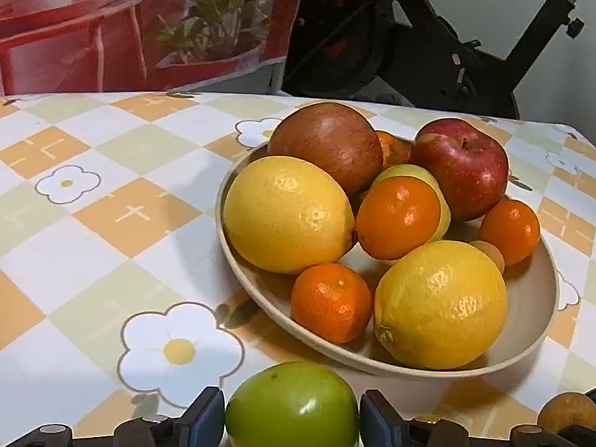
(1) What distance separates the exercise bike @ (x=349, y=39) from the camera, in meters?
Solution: around 1.16 m
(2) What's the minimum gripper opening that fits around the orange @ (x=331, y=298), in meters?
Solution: around 0.04 m
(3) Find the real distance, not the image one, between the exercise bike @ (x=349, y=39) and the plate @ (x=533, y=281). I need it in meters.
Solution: around 1.14 m
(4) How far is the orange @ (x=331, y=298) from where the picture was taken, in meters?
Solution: around 0.20 m
